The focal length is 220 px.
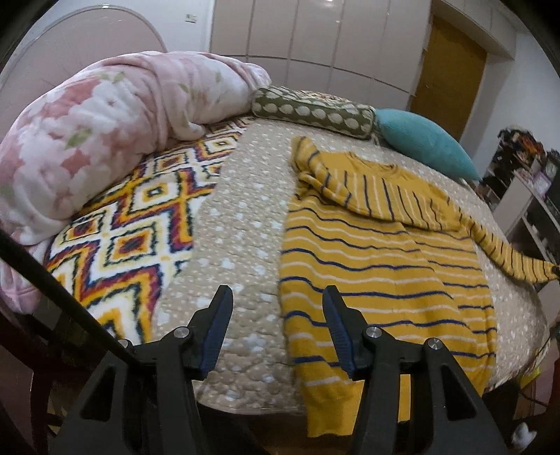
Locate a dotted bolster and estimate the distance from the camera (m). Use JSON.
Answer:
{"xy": [312, 112], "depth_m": 0.586}

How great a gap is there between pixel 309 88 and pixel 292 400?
85.38 inches

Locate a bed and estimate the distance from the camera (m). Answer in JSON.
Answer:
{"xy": [238, 224], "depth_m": 0.293}

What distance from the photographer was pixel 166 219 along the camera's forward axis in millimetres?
287

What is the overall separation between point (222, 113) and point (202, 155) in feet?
0.64

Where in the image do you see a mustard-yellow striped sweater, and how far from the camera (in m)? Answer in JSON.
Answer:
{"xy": [385, 266], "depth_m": 0.259}

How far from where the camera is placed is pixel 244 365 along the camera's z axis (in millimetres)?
166

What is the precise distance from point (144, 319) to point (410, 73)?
2381 mm

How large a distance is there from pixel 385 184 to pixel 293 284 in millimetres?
293

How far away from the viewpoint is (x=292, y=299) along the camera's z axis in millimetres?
202

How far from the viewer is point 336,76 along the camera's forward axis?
1.54m

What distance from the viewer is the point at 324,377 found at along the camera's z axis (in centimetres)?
14.5

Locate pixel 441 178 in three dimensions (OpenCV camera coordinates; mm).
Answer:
(503, -174, 510)

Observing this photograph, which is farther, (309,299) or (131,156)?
(131,156)

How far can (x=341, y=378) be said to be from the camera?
0.15 meters

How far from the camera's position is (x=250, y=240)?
275 millimetres

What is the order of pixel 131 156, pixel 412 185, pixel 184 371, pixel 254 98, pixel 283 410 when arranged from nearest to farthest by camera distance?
pixel 184 371
pixel 283 410
pixel 131 156
pixel 412 185
pixel 254 98

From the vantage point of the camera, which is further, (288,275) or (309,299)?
(288,275)

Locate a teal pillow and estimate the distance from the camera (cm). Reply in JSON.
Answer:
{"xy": [424, 147], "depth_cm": 52.9}

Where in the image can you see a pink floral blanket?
[91, 140]

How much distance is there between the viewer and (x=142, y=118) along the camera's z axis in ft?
1.02

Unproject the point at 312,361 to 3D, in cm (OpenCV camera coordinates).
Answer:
(2.8, 10.4, 15.5)
